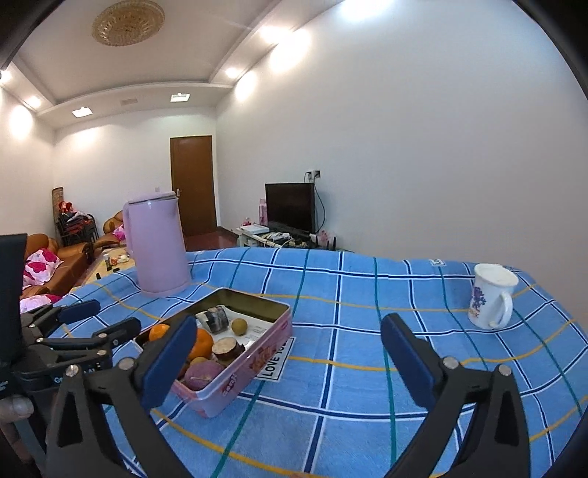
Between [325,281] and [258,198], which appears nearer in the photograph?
[325,281]

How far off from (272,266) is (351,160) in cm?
142.0

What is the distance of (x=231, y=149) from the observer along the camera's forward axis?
11.347 feet

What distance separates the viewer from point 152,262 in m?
0.432

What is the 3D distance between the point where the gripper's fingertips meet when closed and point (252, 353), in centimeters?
15.0

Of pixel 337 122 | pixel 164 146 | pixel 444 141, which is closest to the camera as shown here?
pixel 444 141

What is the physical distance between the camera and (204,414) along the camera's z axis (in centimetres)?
18.4

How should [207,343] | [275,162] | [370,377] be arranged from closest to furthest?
[370,377] → [207,343] → [275,162]

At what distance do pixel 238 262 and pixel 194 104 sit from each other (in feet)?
15.175

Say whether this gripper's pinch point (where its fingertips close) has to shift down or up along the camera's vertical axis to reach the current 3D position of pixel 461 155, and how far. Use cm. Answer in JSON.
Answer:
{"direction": "up", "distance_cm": 58.2}

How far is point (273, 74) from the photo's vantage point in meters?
2.132

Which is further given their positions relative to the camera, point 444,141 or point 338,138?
point 338,138

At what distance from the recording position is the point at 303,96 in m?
1.831

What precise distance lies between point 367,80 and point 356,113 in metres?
0.295

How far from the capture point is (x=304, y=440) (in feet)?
0.524

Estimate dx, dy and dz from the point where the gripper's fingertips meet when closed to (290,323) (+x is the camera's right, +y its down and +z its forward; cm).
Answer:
(0.3, 7.2, 20.1)

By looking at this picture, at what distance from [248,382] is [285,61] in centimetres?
286.0

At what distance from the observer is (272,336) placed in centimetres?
28.4

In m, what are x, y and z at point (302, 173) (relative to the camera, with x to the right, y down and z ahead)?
(0.147, -0.766, 2.108)

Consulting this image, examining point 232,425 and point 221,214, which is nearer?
point 232,425

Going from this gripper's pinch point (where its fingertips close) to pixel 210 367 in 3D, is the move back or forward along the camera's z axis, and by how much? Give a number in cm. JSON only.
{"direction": "forward", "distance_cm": 7.7}

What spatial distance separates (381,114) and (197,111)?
13.213 ft

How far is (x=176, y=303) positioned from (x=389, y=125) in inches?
61.75

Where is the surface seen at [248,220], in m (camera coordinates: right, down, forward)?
(-0.515, -0.420, 2.966)

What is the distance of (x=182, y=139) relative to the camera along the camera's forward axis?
12.228 ft

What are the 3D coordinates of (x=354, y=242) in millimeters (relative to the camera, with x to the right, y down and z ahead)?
(535, -78, 1742)

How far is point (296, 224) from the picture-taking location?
6.990 feet
